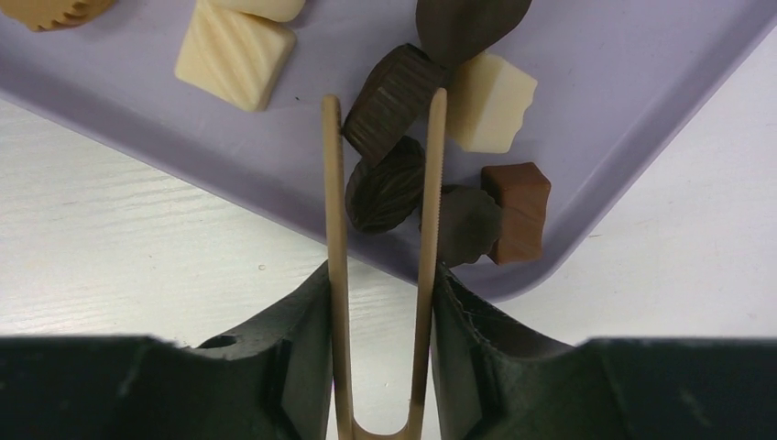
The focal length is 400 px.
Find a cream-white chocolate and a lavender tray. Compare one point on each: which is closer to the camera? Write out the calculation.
Cream-white chocolate: at (492, 87), depth ≈ 10.8 cm
Lavender tray: at (629, 60), depth ≈ 13.3 cm
Depths: 10.8 < 13.3
Answer: cream-white chocolate
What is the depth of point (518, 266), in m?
0.17
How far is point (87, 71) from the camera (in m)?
0.11
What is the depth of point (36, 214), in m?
0.13
